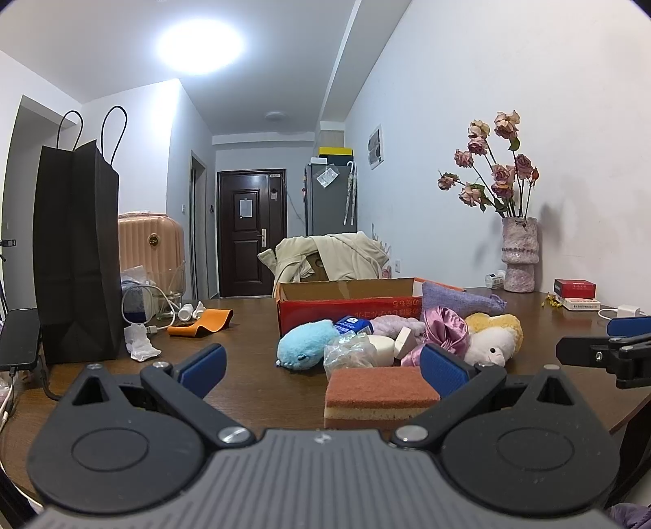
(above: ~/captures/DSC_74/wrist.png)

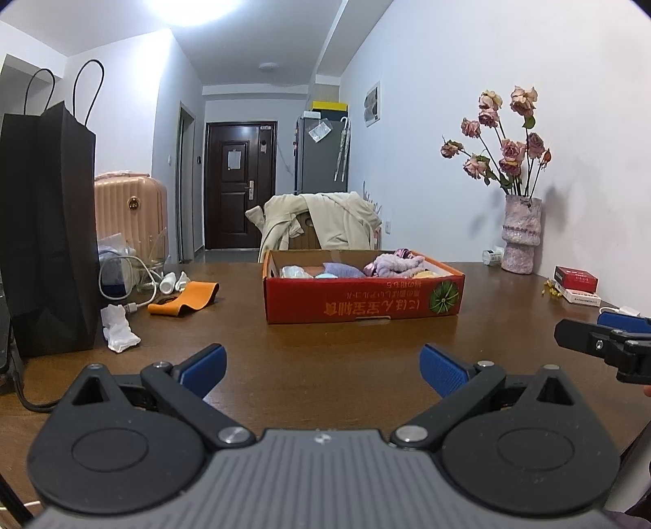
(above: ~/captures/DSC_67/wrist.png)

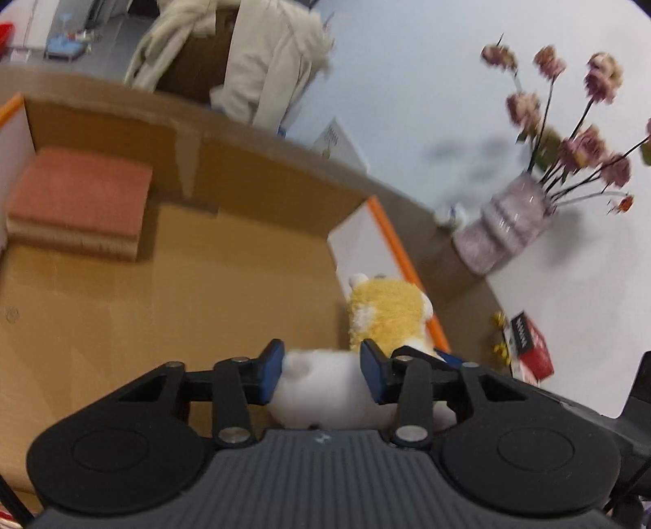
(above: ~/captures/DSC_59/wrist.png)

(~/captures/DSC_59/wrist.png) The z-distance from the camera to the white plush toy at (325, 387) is 153 mm.
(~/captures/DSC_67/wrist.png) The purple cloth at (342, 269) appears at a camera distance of 591 mm.
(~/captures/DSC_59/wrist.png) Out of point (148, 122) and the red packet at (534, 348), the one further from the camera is the red packet at (534, 348).
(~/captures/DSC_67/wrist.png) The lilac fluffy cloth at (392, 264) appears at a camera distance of 557 mm.
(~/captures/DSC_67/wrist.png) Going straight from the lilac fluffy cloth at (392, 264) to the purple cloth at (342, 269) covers 100 mm.
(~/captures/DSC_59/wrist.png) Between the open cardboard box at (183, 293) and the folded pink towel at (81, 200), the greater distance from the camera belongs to the open cardboard box.
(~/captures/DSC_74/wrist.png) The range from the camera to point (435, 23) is 1198 mm.
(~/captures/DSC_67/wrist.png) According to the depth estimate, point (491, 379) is 79 mm from the camera.
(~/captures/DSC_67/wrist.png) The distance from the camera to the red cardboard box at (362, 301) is 443 mm.
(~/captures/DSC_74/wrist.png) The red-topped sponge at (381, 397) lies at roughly 234 mm from the camera.
